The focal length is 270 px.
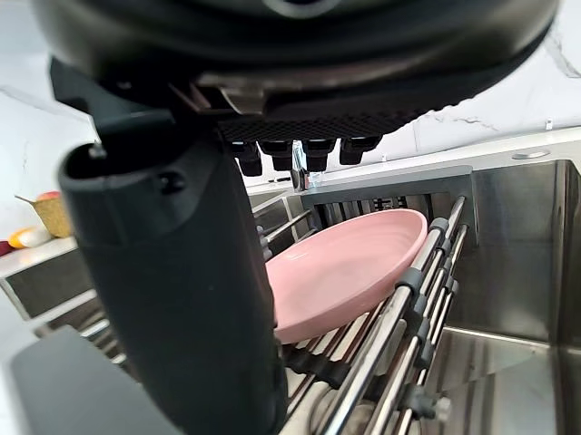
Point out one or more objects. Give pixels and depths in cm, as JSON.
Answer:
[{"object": "rack bars", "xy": [388, 321], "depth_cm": 13.4}]

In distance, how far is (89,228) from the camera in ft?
0.146

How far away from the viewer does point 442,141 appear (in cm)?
41.2

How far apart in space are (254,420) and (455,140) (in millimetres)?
442

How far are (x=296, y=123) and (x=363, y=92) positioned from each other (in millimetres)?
21

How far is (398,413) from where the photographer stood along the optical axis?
0.130 m

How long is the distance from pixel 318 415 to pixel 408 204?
0.787 feet

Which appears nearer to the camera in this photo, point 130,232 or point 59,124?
point 130,232

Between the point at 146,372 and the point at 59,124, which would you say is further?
the point at 59,124

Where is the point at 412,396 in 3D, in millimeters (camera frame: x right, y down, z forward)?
(58, 88, 136)

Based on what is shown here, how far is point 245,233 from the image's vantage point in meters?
0.064

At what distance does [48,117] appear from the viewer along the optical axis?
898 mm

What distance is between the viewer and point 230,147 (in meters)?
0.077

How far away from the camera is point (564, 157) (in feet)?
0.784

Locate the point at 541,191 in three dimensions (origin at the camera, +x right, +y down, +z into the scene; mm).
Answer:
(217, -24, 243)

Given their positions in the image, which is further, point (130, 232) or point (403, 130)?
point (403, 130)

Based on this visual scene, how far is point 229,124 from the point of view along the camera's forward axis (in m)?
0.071

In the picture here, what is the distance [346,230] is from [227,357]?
0.278 meters
